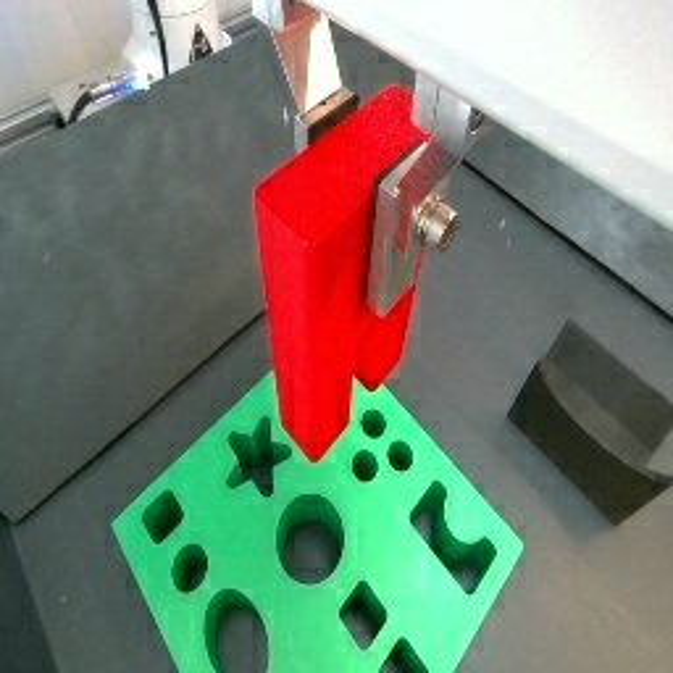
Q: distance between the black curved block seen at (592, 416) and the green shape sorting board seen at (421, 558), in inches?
8.7
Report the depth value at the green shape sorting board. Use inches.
12.3
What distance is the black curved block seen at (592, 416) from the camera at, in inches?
15.9
